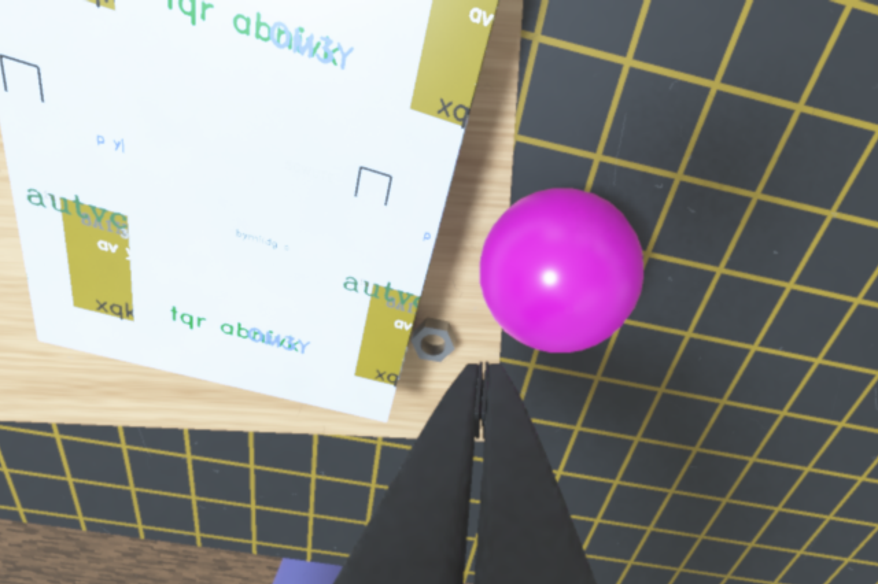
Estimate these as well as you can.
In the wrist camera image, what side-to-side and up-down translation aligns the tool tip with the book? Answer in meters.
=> 0.092 m left and 0.063 m up.
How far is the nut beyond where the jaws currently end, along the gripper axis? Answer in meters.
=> About 0.067 m.
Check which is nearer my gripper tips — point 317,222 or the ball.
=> The ball.
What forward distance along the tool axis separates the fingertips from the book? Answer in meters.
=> About 0.034 m.
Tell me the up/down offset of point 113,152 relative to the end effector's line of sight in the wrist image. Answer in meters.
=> 0.072 m up.
